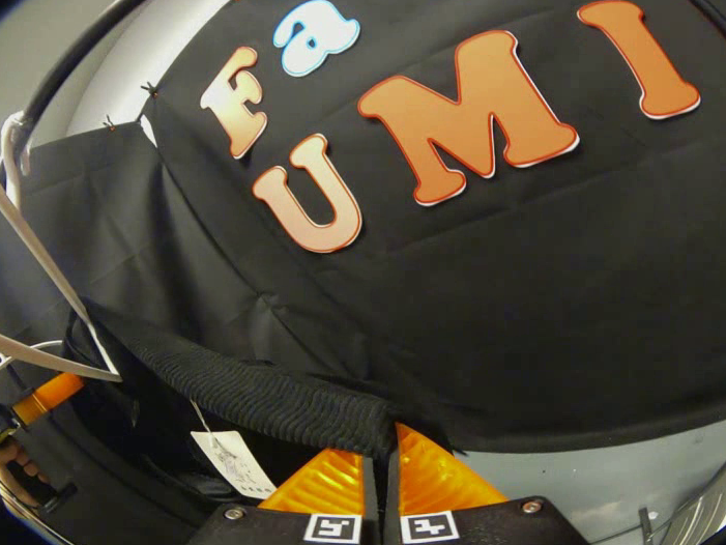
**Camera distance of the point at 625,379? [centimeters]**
71.8 cm.

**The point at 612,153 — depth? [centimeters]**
47.1 cm.

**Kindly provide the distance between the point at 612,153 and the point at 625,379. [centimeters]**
75.1 cm.

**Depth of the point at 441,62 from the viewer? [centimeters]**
53.1 cm.

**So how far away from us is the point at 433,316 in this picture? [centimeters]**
89.0 cm.

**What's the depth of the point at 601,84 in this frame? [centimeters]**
40.4 cm.

